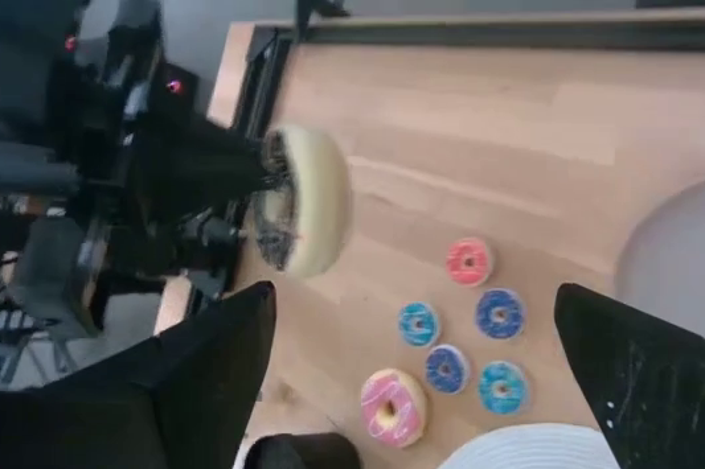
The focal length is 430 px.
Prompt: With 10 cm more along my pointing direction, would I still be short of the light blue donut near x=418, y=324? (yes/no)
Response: Yes

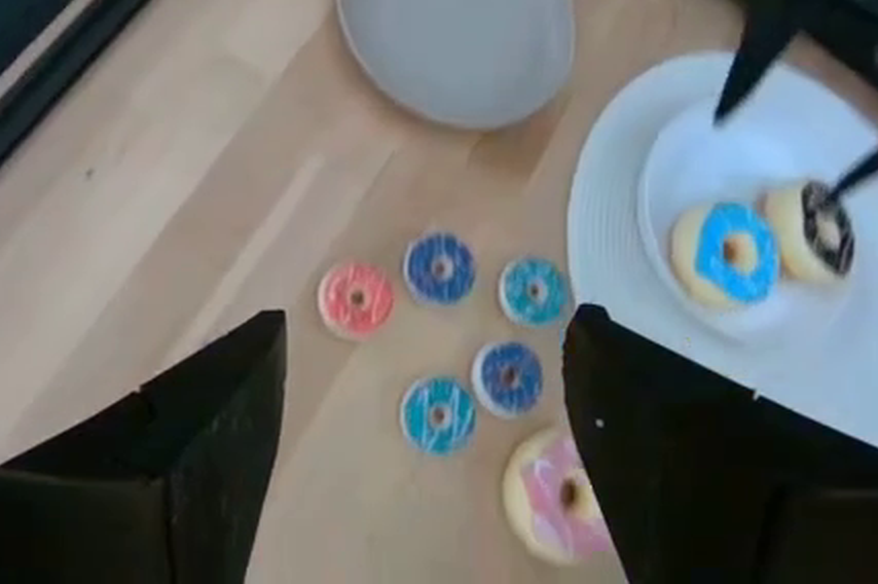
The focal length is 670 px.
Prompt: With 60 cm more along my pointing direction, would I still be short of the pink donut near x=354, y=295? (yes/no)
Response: No

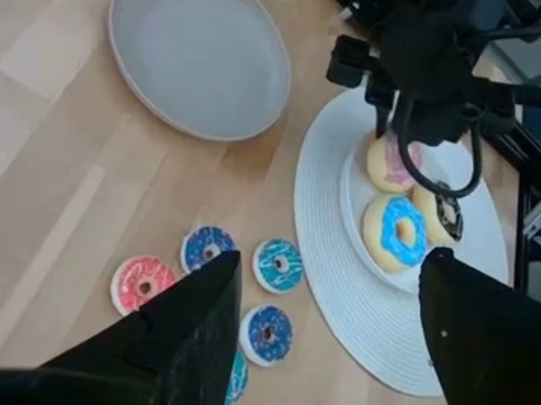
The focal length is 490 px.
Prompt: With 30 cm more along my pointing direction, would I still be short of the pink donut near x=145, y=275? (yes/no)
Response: No

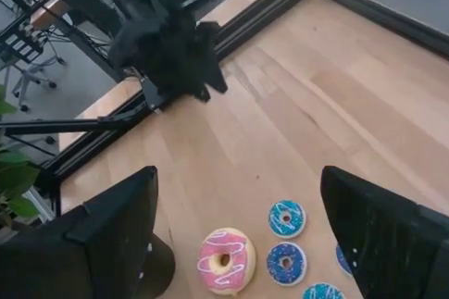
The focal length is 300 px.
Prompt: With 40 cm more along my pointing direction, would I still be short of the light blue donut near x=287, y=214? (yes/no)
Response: No

